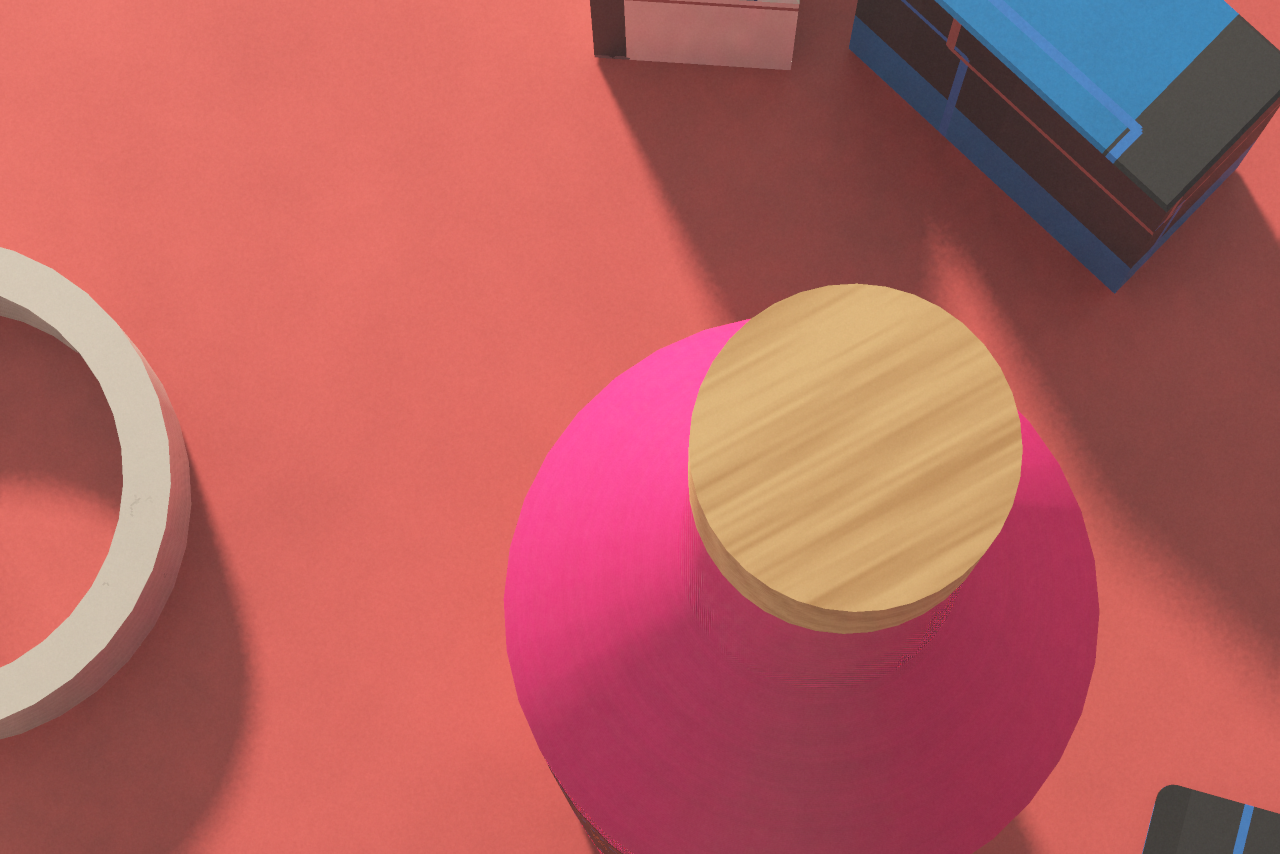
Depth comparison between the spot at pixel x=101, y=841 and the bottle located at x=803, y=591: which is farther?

the spot at pixel x=101, y=841

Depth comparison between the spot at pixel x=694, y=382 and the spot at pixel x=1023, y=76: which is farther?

the spot at pixel x=1023, y=76

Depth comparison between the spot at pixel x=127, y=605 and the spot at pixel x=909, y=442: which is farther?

the spot at pixel x=127, y=605

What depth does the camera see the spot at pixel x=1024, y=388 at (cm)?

57.7 cm

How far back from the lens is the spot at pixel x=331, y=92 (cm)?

59.0 cm

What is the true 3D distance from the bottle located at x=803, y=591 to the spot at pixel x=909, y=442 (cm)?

1.7 cm

